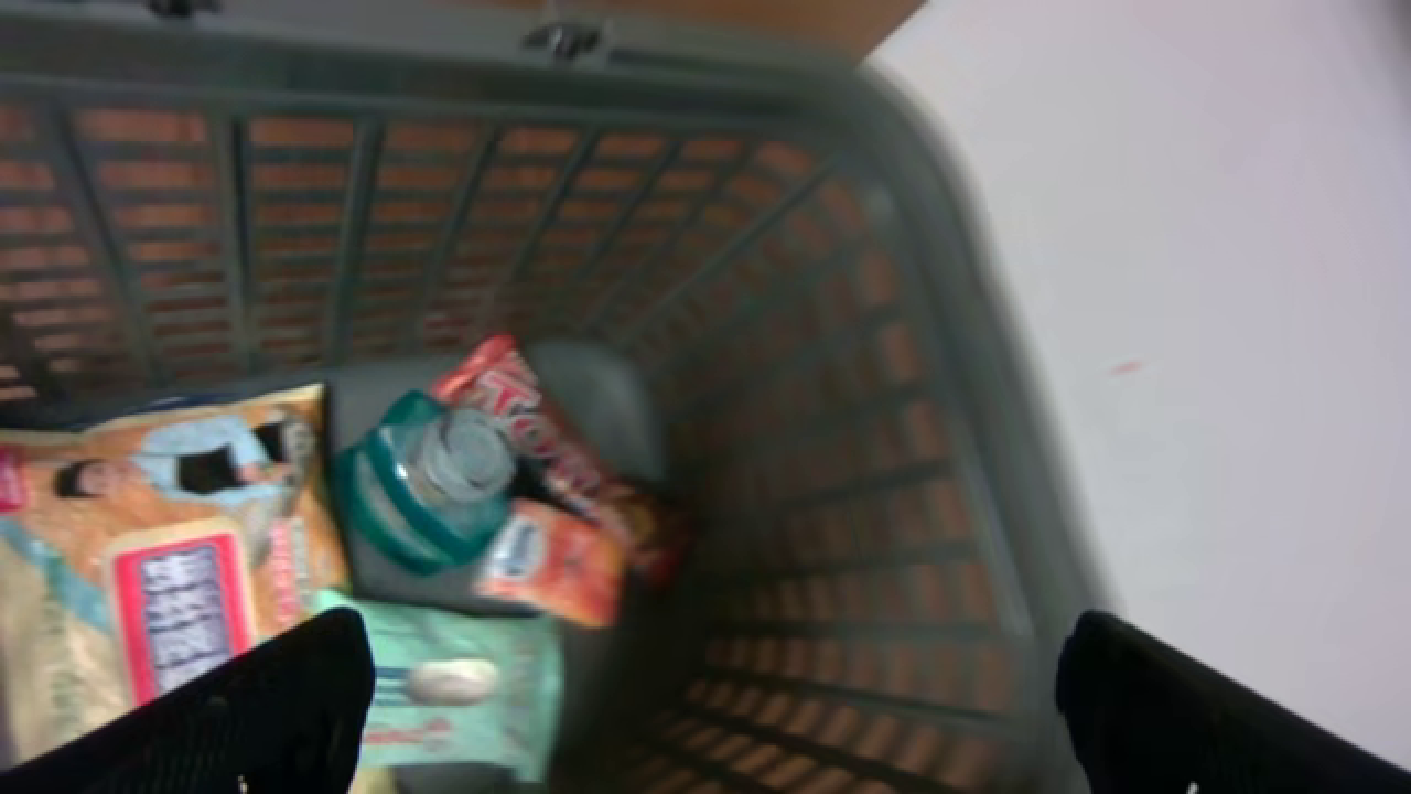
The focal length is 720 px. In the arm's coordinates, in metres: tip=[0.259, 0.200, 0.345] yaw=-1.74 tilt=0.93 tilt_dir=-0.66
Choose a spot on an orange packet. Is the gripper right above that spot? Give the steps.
Orange packet: pixel (556, 563)
Spot straight below the gripper: (367, 638)
Offset right in the image ≈ 0.089 m
Offset up in the image ≈ 0.041 m
Image right, in the arm's axes = (cos(yaw), sin(yaw)) = (cos(-1.74), sin(-1.74)) = (-0.168, -0.986)
Image up, in the arm's axes = (-sin(yaw), cos(yaw)) = (0.986, -0.168)
Move = offset right · image right + offset up · image up = 0.089 · (-0.168, -0.986) + 0.041 · (0.986, -0.168) = (0.025, -0.095) m
Target = tip + move = (0.259, 0.200) + (0.025, -0.095) = (0.284, 0.105) m
Length of the move = √(0.025² + (-0.095)²) = 0.098 m
Lined up (within 0.02 m)? 0.098 ≥ 0.02, so no
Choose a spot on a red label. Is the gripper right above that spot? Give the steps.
Red label: pixel (179, 585)
Spot straight below the gripper: (367, 638)
Offset right in the image ≈ -0.078 m
Offset up in the image ≈ 0.020 m
Image right, in the arm's axes = (cos(yaw), sin(yaw)) = (cos(-1.74), sin(-1.74)) = (-0.168, -0.986)
Image up, in the arm's axes = (-sin(yaw), cos(yaw)) = (0.986, -0.168)
Move = offset right · image right + offset up · image up = -0.078 · (-0.168, -0.986) + 0.020 · (0.986, -0.168) = (0.033, 0.074) m
Target = tip + move = (0.259, 0.200) + (0.033, 0.074) = (0.292, 0.274) m
Length of the move = √(0.033² + 0.074²) = 0.081 m
Lined up (within 0.02 m)? 0.081 ≥ 0.02, so no
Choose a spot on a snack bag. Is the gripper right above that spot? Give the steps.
Snack bag: pixel (168, 537)
Spot straight below the gripper: (367, 638)
Offset right in the image ≈ -0.085 m
Offset up in the image ≈ 0.039 m
Image right, in the arm's axes = (cos(yaw), sin(yaw)) = (cos(-1.74), sin(-1.74)) = (-0.168, -0.986)
Image up, in the arm's axes = (-sin(yaw), cos(yaw)) = (0.986, -0.168)
Move = offset right · image right + offset up · image up = -0.085 · (-0.168, -0.986) + 0.039 · (0.986, -0.168) = (0.053, 0.077) m
Target = tip + move = (0.259, 0.200) + (0.053, 0.077) = (0.312, 0.277) m
Length of the move = √(0.053² + 0.077²) = 0.093 m
Lined up (within 0.02 m)? 0.093 ≥ 0.02, so no
